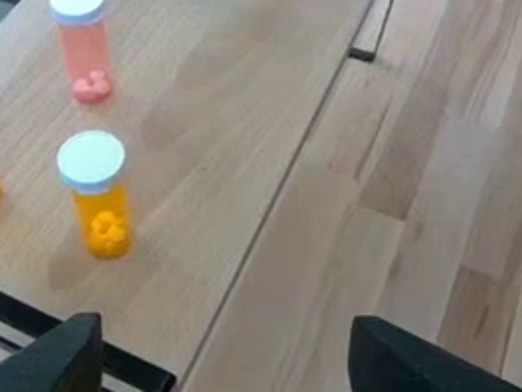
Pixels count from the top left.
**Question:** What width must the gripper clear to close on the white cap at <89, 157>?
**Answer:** 2.6 centimetres.

